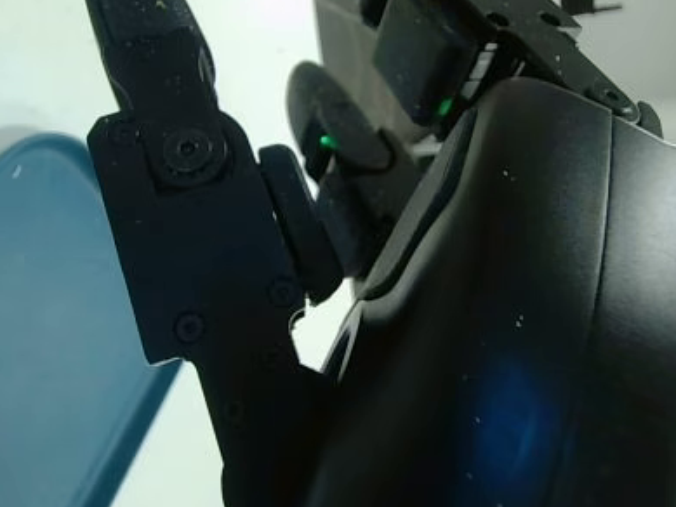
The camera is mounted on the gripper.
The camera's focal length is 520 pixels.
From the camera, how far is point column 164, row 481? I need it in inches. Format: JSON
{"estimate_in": 14.1}
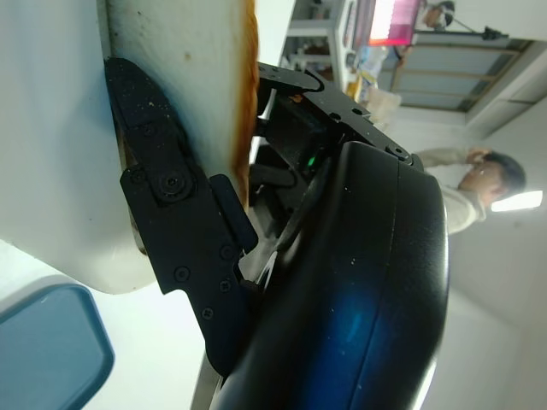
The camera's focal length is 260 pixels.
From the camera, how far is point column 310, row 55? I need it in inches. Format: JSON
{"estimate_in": 116.1}
